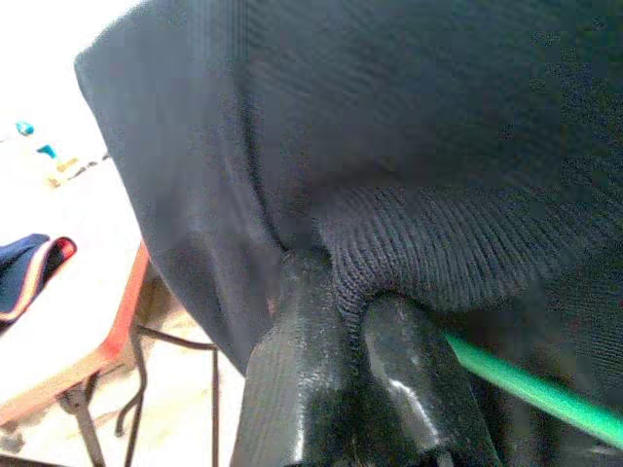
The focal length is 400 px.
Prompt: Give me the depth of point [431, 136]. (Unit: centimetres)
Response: 6.6

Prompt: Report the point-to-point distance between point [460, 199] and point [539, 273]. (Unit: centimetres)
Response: 2.1

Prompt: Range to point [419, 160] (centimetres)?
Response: 6.9

